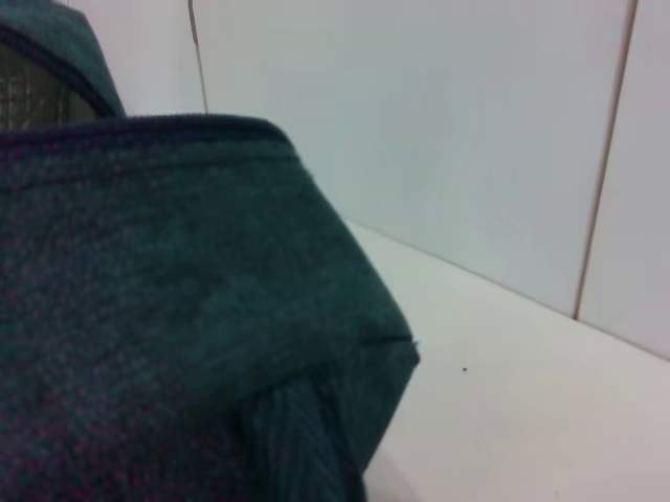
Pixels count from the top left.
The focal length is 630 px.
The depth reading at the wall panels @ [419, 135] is 38.9 cm.
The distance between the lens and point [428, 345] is 35.0 cm.
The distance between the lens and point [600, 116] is 30.3 cm.
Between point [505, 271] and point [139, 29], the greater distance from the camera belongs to point [139, 29].
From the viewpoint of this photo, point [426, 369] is 33.2 cm away.
